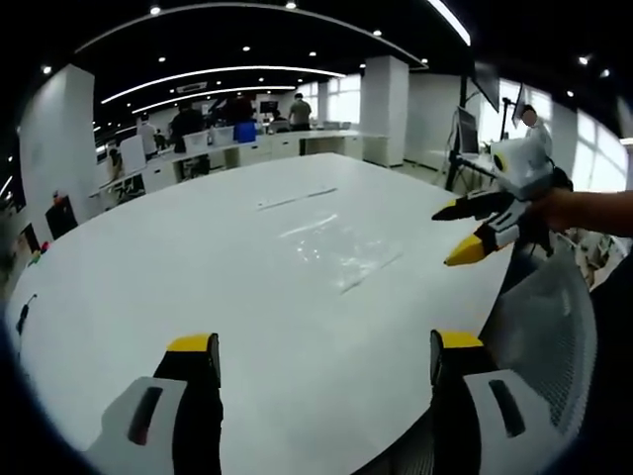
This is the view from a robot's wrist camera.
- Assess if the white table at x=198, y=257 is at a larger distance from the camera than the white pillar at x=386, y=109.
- No.
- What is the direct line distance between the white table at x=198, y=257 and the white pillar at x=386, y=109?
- 4860 mm.
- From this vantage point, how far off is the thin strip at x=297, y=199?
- 641 mm.
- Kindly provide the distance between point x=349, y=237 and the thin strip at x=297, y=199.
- 258 mm.
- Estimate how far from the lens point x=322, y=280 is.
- 346 mm.
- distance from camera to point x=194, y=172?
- 3271 mm.
